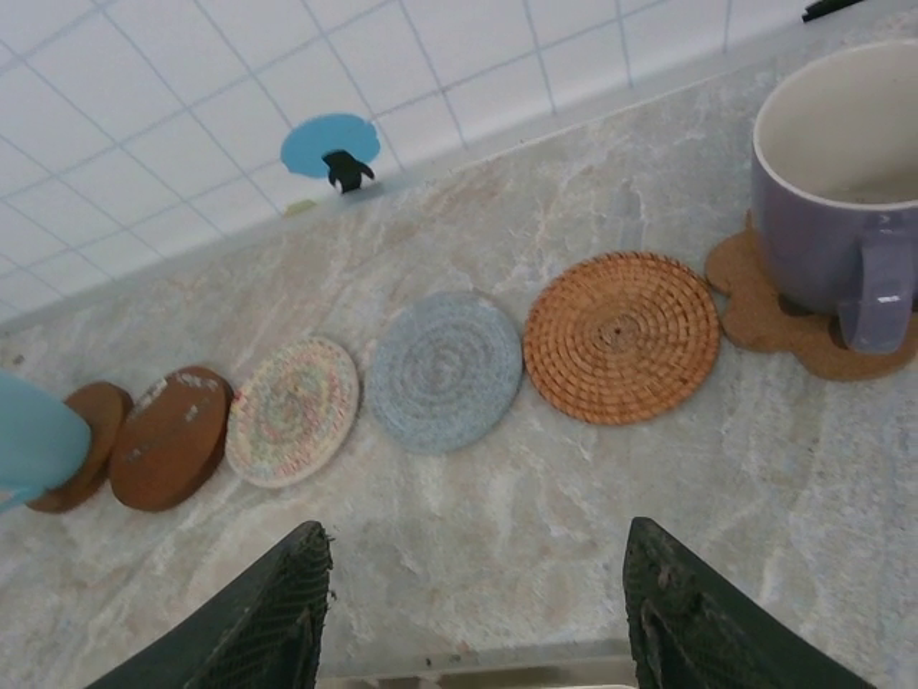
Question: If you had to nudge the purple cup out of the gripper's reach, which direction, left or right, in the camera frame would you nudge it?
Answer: Right.

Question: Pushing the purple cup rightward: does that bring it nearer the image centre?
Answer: No.

